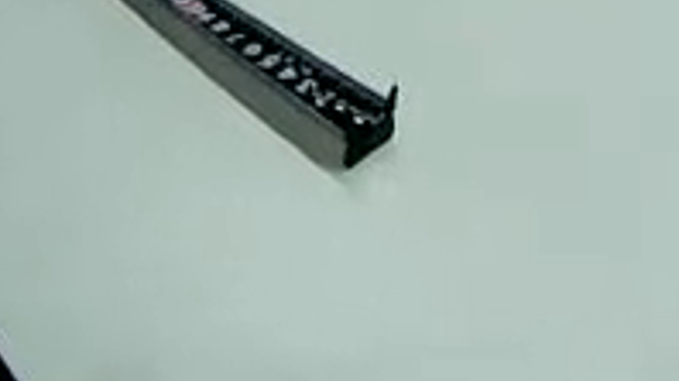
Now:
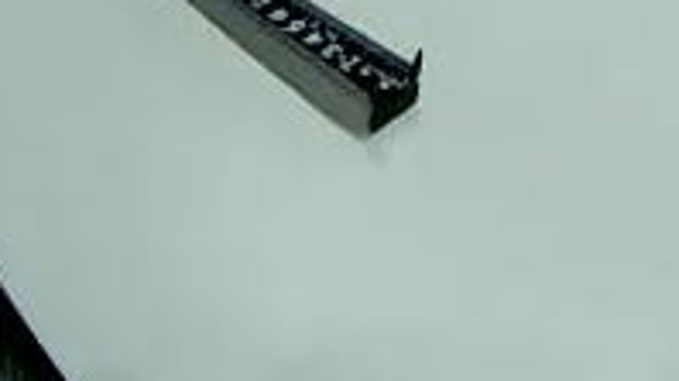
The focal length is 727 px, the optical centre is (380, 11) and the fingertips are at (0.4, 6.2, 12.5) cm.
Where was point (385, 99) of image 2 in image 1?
[360, 134]
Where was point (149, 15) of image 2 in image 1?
[123, 49]
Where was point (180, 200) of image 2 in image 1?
[155, 238]
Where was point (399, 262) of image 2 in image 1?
[377, 296]
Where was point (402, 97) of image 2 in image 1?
[378, 132]
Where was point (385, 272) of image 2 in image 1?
[363, 306]
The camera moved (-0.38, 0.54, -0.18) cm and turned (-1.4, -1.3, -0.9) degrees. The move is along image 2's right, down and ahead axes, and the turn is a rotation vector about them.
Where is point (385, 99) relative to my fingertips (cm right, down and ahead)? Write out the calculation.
Same point in image 1: (360, 134)
Lens distortion: small
Without the rotation = (360, 134) rotated by (1.4, 1.3, 0.9) degrees = (375, 116)
Parallax in y = 116 - 99 = 17 px
Pixels from centre = 116 - 11 = 105 px
Depth = (focal length * move down - pixels from centre * move ahead) / parallax = (727 * 0.54 - 105 * (-0.18)) / 17 = (392.58 - (-18.9)) / 17 = 411.48 / 17 = 24.2 cm
Right of the camera = (x - centre x) * depth / focal length = (385 - 380) * 24.2 / 727 = 0.2 cm
Down from the camera = (y - centre y) * depth / focal length = (99 - 11) * 24.2 / 727 = 2.9 cm
From the fingertips = (right, down, depth) - fingertips = (0.2, 2.9, 24.2) - (0.4, 6.2, 12.5) = (-0.2, -3.3, 11.7) cm
Would the fingertips close on that exact spot? no
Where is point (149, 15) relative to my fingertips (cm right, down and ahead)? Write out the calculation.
Same point in image 1: (123, 49)
Lens distortion: too large to triangulate
Depth ~ 29.2 cm
Right of the camera ~ -9.6 cm
Down from the camera ~ 0.1 cm
From the fingertips = (right, down, depth) - fingertips = (-9.6, 0.1, 29.2) - (0.4, 6.2, 12.5) = (-10.0, -6.1, 16.7) cm
Would the fingertips close on that exact spot? no
